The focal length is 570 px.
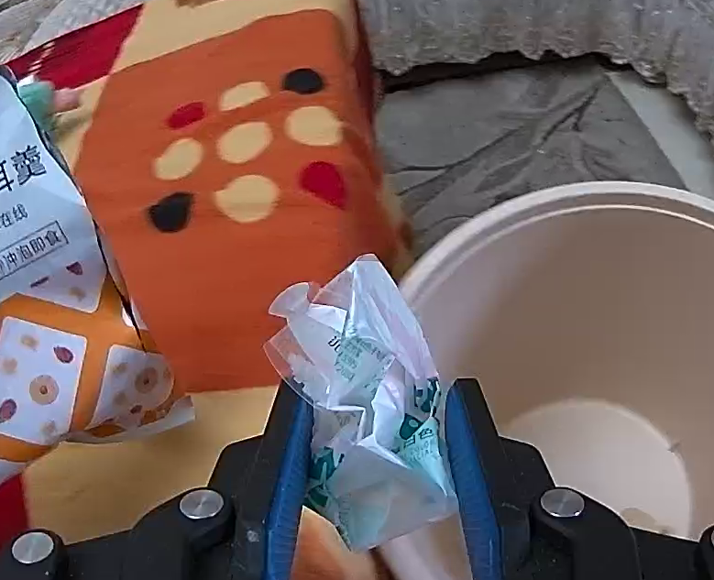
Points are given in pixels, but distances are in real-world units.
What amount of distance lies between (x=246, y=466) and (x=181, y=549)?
2.3 cm

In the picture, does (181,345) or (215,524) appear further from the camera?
(181,345)

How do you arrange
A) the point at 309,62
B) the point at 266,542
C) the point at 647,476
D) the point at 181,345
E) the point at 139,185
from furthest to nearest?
the point at 647,476, the point at 309,62, the point at 139,185, the point at 181,345, the point at 266,542

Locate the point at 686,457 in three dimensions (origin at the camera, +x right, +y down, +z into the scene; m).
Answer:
(0.281, 0.149, 0.413)

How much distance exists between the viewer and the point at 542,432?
1.555ft

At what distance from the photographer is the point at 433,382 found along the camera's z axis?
0.377 ft

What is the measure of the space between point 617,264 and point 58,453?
0.323 metres

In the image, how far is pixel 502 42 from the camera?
3.386ft

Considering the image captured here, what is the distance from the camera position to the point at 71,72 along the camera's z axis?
468mm

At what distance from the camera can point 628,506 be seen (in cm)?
41.3

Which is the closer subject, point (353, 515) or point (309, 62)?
point (353, 515)

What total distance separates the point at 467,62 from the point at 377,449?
110.2 centimetres

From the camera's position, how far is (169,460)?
0.624 ft

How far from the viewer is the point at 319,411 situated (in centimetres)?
11.4

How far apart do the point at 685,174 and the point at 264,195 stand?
84.9 cm

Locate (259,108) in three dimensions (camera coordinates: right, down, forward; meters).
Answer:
(-0.058, -0.107, 0.321)

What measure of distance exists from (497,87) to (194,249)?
998 millimetres

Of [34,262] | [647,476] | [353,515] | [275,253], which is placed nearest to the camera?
[353,515]

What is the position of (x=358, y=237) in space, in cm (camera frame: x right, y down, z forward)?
(0.1, -2.5, 27.3)

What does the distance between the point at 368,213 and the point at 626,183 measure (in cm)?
15.1

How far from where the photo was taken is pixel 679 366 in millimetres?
371

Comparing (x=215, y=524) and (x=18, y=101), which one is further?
(x=18, y=101)

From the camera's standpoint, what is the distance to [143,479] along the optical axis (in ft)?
0.613
